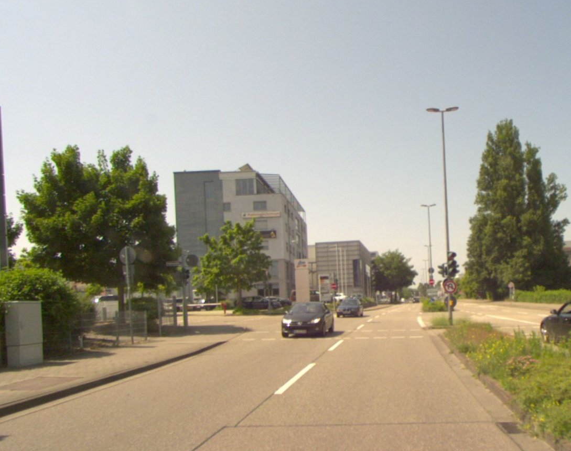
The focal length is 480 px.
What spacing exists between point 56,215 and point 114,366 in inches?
469

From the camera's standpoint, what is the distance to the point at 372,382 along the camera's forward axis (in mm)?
8811

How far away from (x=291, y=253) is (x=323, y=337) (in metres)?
57.2

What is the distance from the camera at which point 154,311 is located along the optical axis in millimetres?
21985

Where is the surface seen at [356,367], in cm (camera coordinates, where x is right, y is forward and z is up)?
(171, 1079, -335)

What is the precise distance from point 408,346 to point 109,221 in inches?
550

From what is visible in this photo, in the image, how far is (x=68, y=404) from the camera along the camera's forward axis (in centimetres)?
859

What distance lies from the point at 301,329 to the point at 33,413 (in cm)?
1102

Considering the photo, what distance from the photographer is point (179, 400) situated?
27.0 feet

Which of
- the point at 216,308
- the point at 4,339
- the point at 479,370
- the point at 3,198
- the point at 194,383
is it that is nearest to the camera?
the point at 479,370

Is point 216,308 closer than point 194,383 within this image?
No

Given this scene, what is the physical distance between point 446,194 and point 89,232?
1534 cm

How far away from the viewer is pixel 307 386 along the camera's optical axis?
8.84 meters

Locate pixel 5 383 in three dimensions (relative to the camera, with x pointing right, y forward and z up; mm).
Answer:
(-5275, 10178, -3162)

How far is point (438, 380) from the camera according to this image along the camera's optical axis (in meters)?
8.81

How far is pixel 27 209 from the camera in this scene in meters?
23.3

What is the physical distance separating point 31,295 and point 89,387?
4.70 metres

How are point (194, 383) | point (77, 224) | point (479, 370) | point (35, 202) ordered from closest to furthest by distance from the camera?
point (479, 370)
point (194, 383)
point (77, 224)
point (35, 202)

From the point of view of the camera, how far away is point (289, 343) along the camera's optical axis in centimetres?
1701

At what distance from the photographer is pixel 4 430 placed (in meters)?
7.03

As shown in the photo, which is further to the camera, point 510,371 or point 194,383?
point 194,383

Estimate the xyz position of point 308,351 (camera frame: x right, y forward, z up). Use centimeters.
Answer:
(79, 1437, -389)

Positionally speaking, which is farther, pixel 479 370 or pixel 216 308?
pixel 216 308
